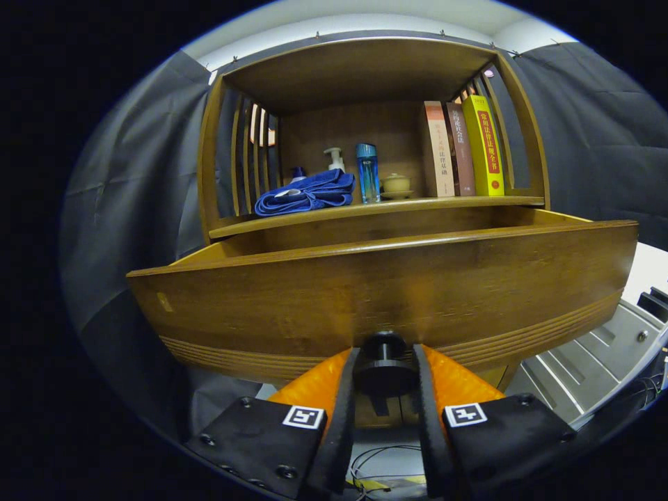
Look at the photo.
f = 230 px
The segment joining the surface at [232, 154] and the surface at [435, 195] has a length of 48.5cm.
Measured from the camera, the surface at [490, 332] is 12.8cm away.
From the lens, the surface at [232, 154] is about 43.2cm away.
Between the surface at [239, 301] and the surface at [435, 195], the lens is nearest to the surface at [239, 301].
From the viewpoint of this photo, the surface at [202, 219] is 36.2cm away.
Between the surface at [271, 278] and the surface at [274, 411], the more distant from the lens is the surface at [271, 278].
